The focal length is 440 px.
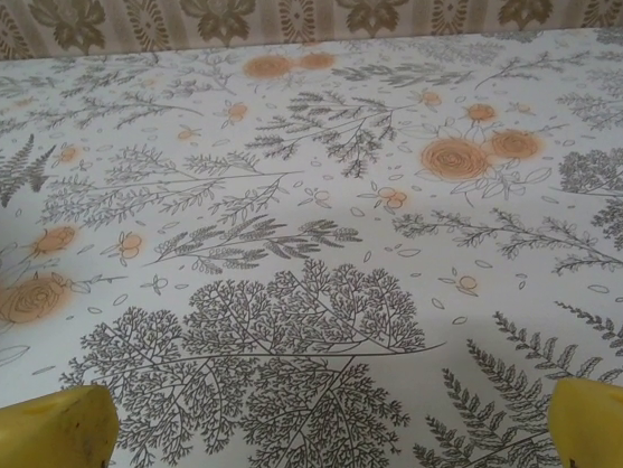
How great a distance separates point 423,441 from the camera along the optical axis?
158 mm

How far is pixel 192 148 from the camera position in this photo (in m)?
0.294

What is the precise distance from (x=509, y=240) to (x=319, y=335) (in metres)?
0.109

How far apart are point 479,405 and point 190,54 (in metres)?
0.359

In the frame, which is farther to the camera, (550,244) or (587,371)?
(550,244)

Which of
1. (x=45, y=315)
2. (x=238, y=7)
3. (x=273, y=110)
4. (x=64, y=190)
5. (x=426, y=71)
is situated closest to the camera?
(x=45, y=315)

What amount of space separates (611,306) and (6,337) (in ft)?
0.907

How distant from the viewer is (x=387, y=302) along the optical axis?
200 mm

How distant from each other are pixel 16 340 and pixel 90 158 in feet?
0.444

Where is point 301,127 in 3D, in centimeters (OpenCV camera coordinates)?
(-0.7, -7.3, 30.1)

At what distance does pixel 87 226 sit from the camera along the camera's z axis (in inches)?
9.84

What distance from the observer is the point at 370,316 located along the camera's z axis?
196 millimetres

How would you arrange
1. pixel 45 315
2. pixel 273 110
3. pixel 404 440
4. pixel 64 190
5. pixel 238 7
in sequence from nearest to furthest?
pixel 404 440 → pixel 45 315 → pixel 64 190 → pixel 273 110 → pixel 238 7

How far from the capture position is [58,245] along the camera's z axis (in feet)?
0.794

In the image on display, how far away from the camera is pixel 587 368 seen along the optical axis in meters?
0.171

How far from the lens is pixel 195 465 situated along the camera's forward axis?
0.160m

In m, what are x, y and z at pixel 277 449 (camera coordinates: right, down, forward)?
(-0.012, 0.080, 0.161)

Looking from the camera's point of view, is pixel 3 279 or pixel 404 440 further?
pixel 3 279

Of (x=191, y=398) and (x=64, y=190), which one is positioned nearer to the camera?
(x=191, y=398)

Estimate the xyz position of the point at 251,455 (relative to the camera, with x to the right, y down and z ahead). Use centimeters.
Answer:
(-2.2, 8.2, 16.1)

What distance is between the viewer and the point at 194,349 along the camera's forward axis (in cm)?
19.2

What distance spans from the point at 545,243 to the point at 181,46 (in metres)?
0.377
